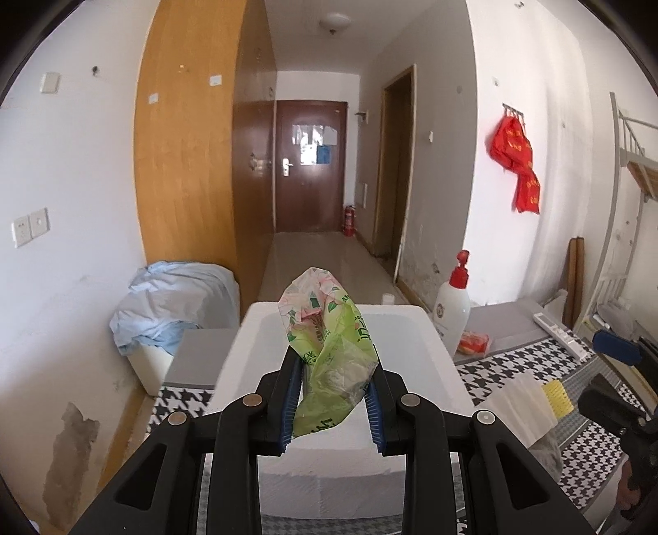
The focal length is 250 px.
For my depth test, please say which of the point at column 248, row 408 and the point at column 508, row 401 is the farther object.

The point at column 508, row 401.

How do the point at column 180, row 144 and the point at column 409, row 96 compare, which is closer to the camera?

The point at column 180, row 144.

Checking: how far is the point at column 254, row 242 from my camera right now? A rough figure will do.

188 cm.

